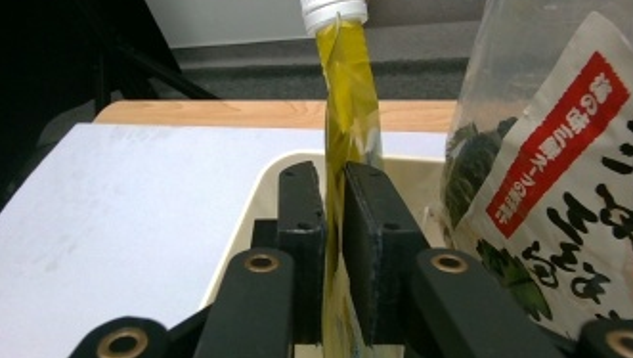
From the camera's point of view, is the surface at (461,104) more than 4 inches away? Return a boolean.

True

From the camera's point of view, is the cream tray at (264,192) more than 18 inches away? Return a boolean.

False

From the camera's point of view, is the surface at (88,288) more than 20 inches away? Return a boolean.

False

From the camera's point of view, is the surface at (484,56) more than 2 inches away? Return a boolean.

True

